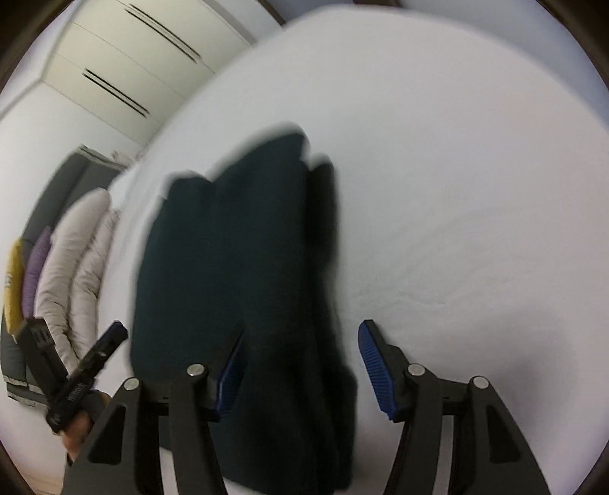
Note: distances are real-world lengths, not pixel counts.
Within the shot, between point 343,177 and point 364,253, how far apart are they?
0.068 metres

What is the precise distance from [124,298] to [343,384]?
1.708 ft

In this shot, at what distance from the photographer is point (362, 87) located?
0.208 m

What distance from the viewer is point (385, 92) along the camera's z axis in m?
0.185

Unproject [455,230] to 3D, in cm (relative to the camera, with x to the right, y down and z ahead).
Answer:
(9.0, -1.8, 11.6)

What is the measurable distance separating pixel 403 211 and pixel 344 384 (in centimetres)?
11.0

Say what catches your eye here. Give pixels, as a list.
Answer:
- garment (228, 248)
- pale quilted duvet (76, 248)

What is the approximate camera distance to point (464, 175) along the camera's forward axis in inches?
4.73

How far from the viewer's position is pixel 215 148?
0.369 meters

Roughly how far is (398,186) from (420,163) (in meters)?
0.026

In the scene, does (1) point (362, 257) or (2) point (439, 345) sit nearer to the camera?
(2) point (439, 345)

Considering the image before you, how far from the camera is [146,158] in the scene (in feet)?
3.634

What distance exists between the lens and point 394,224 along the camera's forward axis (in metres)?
0.139

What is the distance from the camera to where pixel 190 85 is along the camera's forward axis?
65.83 inches

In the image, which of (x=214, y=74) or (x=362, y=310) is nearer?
(x=362, y=310)

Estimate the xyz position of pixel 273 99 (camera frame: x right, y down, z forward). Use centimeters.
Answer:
(-4.6, -26.4, 31.8)

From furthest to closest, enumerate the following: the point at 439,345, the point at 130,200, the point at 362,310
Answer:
the point at 130,200
the point at 362,310
the point at 439,345

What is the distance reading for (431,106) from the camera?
149 millimetres
